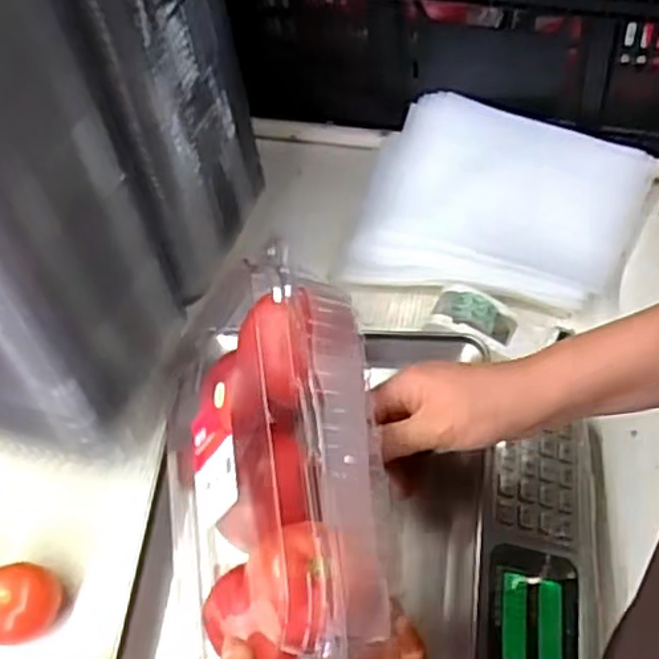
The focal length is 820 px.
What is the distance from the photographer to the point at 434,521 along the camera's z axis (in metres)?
0.580

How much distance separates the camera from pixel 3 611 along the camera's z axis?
672 millimetres

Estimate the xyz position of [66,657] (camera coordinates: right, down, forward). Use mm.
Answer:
(-215, 274, 696)

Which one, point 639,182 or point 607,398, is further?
point 639,182

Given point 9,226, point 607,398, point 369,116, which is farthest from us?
point 369,116

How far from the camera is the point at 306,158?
90.7cm

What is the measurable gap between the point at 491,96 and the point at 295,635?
641mm

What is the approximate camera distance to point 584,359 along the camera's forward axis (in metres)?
0.474

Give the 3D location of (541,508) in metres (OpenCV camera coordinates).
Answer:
(0.168, 0.141, 0.616)

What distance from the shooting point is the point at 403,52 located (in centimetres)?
86.6

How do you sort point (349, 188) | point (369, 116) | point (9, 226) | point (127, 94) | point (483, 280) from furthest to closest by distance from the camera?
point (369, 116) > point (349, 188) > point (483, 280) > point (127, 94) > point (9, 226)

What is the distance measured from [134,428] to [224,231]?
21.0 cm

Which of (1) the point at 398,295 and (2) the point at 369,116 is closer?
(1) the point at 398,295

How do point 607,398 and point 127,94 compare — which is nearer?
point 607,398

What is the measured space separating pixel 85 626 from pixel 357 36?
0.614 meters

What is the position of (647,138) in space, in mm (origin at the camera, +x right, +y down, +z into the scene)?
(337, -201, 843)

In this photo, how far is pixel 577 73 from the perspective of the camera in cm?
81.6

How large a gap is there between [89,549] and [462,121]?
55.2 centimetres

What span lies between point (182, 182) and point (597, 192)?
40.4cm

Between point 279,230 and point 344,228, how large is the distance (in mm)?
64

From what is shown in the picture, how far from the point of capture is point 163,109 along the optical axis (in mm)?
700

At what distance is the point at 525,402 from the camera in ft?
1.562

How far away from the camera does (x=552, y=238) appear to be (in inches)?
31.94
